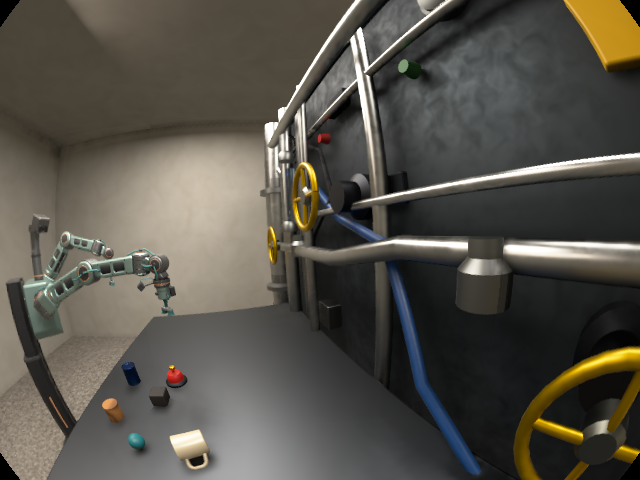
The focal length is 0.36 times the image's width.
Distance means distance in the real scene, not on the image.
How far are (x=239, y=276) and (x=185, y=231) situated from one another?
3.301 ft

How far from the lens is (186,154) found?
278.7 centimetres

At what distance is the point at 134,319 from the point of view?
2.510 meters

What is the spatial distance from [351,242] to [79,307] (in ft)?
13.710

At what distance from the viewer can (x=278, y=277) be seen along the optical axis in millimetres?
1754

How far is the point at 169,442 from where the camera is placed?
0.363 metres

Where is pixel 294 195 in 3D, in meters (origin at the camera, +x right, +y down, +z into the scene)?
(-0.098, -0.171, 0.874)

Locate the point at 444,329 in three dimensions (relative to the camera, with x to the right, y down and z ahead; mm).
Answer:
(349, 251, 552)

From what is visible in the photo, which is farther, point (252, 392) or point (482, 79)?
point (252, 392)

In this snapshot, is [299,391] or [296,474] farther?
[299,391]

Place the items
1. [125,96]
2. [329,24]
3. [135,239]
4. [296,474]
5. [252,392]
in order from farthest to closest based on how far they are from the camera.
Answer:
[135,239] → [125,96] → [329,24] → [252,392] → [296,474]

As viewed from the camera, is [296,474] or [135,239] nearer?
[296,474]

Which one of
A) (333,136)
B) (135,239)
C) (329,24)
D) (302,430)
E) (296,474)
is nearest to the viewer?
(296,474)

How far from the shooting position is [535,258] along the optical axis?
22.4 centimetres

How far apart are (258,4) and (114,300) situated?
3.924 m

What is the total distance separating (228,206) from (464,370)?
319.6cm

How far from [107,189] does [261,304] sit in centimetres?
296.6

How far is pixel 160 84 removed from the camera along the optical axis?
1669 millimetres

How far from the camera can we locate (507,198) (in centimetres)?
37.0

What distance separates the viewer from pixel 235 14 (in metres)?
1.071

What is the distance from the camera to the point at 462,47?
1.190ft

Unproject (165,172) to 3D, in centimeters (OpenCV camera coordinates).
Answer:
(-219.2, -95.8, 268.2)

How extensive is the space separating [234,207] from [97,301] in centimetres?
269.8
